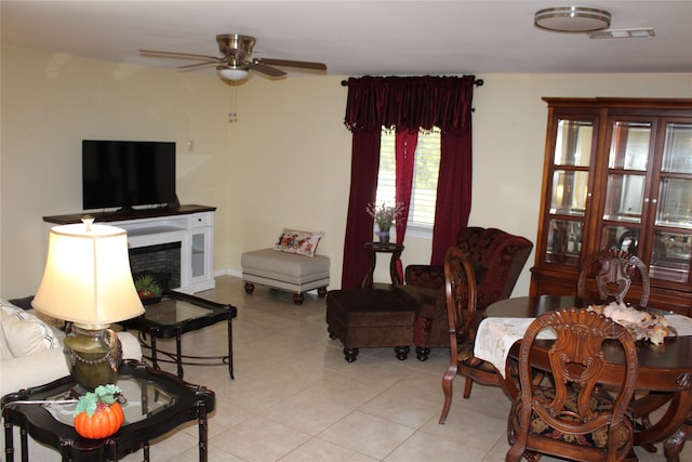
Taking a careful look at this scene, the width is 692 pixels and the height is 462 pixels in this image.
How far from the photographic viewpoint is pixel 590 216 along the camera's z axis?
4.85 meters

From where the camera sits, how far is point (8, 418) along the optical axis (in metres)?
2.47

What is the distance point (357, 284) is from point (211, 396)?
12.4 feet

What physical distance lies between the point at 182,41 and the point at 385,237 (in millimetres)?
2592

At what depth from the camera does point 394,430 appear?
370 cm

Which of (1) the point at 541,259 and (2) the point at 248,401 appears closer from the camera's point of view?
(2) the point at 248,401

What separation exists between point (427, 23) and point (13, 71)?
3642 mm

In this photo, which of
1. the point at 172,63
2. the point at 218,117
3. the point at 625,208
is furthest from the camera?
the point at 218,117

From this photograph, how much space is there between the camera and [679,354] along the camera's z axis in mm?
2873

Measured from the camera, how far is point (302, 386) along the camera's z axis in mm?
4285

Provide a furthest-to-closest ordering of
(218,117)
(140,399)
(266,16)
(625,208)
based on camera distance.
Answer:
(218,117) > (625,208) > (266,16) > (140,399)

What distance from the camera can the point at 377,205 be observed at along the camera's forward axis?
635 cm

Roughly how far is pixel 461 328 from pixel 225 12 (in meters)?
2.31

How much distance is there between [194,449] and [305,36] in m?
2.60

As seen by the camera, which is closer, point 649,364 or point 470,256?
point 649,364

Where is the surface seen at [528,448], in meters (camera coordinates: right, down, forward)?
(0.83, 0.99, 2.80)

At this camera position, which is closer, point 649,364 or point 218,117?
point 649,364

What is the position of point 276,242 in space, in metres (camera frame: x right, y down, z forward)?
(-0.79, 0.14, 7.00)

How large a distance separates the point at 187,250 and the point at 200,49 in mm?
2340

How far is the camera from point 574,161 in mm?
4918

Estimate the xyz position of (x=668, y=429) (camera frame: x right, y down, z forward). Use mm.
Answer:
(1662, 1019, 3174)

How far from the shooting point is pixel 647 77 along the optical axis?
16.2 ft

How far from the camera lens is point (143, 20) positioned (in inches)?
146
